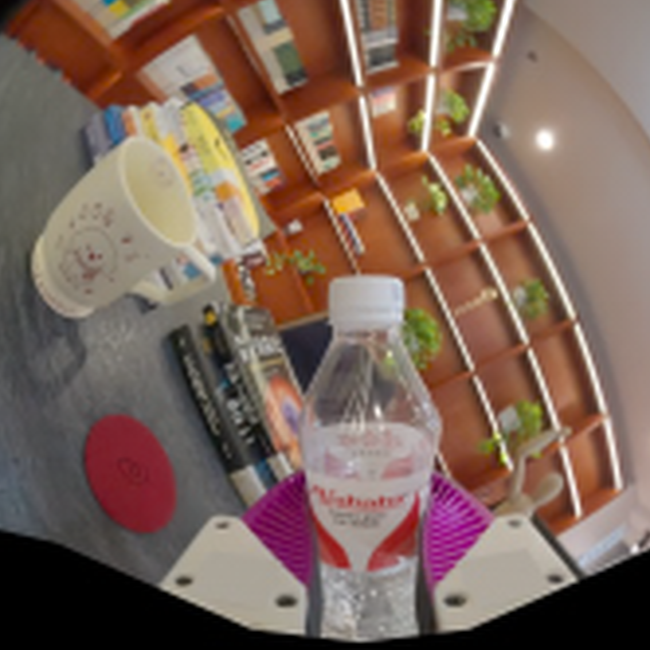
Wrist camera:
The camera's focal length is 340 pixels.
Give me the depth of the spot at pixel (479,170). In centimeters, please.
212.3
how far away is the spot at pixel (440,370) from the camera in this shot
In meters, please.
2.226
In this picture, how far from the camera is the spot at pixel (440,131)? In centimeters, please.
194.8
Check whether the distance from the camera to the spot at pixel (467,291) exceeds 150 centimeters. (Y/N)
Y
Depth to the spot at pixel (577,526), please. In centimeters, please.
174.6
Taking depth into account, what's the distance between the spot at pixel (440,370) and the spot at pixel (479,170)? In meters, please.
1.480
